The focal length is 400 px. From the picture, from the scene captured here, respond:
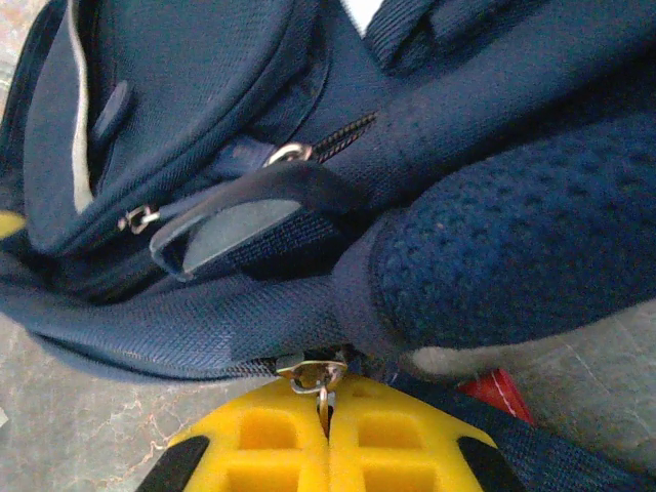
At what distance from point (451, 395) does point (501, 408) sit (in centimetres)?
1.7

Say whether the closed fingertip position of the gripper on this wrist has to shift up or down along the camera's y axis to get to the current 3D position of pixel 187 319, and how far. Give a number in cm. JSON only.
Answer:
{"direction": "up", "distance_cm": 1.9}

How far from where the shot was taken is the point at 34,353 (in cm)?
33.2

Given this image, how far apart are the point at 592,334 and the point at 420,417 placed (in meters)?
0.099

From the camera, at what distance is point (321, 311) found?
80 mm

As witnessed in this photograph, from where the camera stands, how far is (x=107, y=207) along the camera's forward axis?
133 millimetres

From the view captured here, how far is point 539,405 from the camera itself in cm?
14.2

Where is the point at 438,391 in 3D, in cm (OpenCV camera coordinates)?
(3.8, 5.4, 14.5)

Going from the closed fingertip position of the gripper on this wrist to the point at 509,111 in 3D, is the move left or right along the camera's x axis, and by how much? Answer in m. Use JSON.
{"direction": "right", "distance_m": 0.038}

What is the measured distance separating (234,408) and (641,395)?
13.1 centimetres

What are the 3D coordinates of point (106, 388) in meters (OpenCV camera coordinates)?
(-0.156, 0.101, 0.274)

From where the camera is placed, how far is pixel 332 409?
7.4 cm

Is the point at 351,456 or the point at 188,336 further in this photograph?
the point at 188,336

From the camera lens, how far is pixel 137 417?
253 millimetres

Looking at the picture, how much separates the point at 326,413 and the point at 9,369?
0.405 m

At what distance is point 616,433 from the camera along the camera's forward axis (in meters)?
0.130

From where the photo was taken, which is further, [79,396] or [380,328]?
[79,396]

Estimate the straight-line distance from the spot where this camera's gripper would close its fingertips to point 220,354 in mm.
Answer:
29

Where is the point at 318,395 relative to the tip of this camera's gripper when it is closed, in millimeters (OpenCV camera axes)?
(-3, -5, -15)

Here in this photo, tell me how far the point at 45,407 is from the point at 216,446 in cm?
33.9

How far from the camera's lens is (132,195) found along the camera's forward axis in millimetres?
130

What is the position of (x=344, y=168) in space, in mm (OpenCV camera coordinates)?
(3, -18, 97)

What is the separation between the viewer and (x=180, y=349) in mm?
80

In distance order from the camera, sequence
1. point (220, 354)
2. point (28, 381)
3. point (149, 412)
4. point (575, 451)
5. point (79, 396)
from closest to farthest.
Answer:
point (220, 354)
point (575, 451)
point (149, 412)
point (79, 396)
point (28, 381)

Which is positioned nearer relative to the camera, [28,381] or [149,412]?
[149,412]

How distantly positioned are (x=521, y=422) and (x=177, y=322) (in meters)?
0.116

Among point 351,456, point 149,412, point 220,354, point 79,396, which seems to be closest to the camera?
point 351,456
